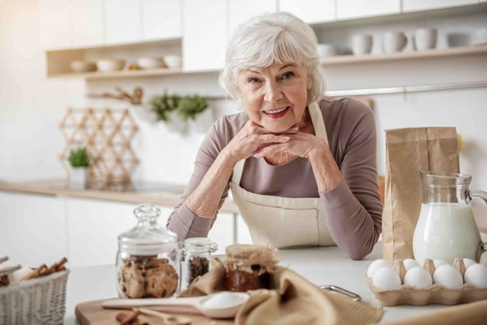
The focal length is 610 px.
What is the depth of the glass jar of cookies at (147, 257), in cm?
105.8
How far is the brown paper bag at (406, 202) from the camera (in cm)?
136.8
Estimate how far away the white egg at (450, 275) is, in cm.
111.8
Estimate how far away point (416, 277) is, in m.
1.12
